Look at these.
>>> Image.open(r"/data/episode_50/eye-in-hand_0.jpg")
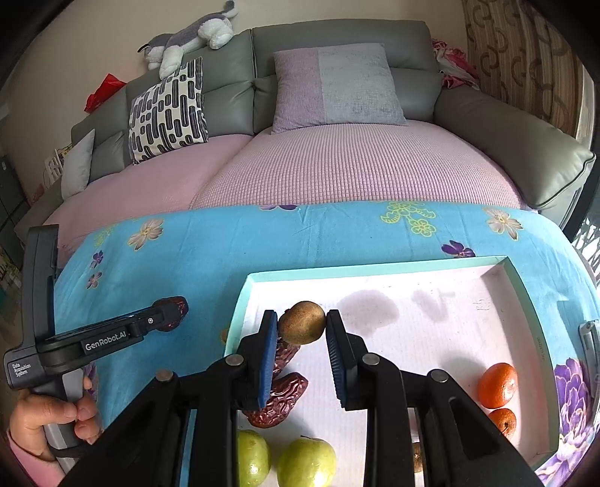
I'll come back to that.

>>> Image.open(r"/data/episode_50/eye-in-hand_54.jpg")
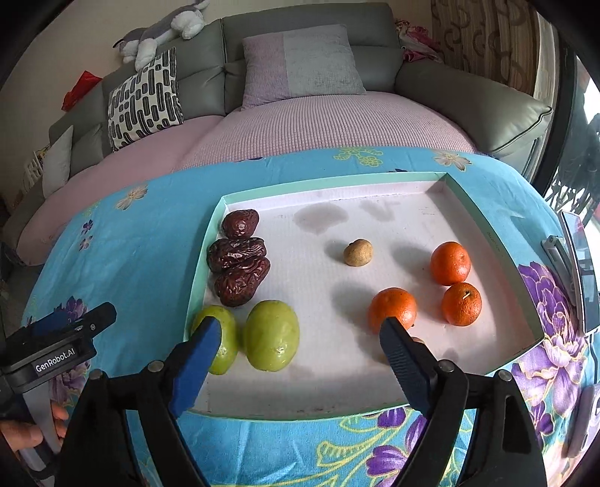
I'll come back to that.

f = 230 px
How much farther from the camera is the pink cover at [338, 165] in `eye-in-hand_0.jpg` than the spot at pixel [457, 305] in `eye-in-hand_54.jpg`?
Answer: 25.8 cm.
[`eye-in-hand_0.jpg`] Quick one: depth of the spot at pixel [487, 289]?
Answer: 18.6 cm.
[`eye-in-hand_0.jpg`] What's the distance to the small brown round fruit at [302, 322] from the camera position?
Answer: 11.2 cm.
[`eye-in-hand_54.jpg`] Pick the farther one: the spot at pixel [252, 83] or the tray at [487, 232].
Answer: The spot at pixel [252, 83].
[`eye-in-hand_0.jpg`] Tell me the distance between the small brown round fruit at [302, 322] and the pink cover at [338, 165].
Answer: 35.6 cm.
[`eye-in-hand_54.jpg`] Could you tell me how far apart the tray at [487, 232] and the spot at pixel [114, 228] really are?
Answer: 53.5 cm.
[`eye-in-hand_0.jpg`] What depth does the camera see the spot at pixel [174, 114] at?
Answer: 62.3 cm.
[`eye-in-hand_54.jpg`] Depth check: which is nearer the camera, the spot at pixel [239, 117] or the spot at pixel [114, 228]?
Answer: The spot at pixel [114, 228].
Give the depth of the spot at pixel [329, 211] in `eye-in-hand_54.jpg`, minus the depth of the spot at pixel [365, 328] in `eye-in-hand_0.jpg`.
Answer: 6.1 cm.
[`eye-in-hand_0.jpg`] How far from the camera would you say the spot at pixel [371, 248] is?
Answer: 25.2 cm.
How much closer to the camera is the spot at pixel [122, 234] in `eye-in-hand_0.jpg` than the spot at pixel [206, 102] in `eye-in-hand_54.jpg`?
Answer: 36.9 cm.
